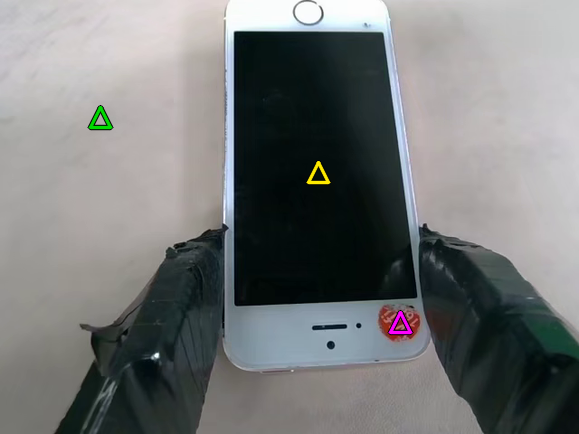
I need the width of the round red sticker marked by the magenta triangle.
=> 11 millimeters
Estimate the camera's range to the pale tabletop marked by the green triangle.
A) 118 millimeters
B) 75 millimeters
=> A) 118 millimeters
